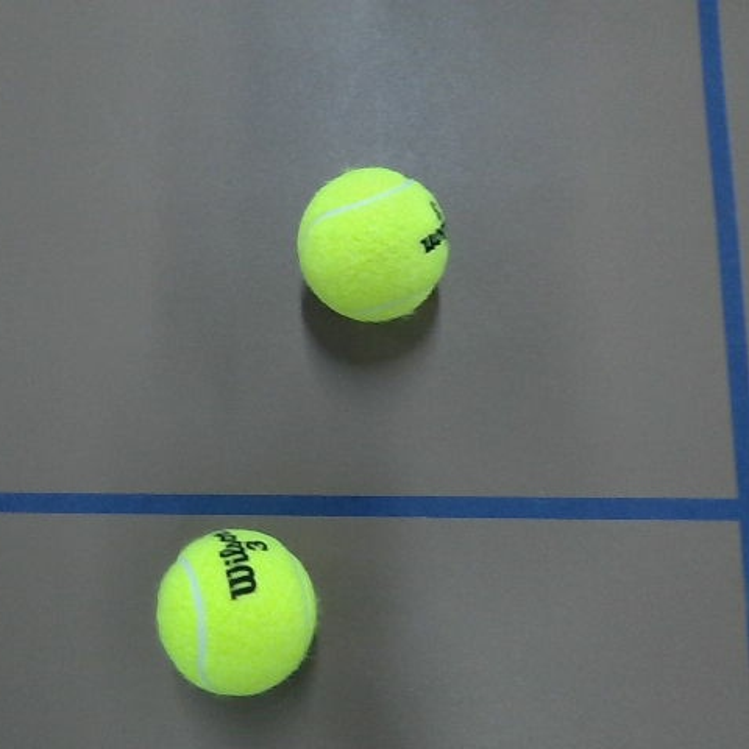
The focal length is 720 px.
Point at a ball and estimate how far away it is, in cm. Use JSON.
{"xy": [236, 607], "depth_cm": 28.8}
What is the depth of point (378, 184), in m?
0.307
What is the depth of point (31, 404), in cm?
37.3
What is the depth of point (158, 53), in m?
0.391
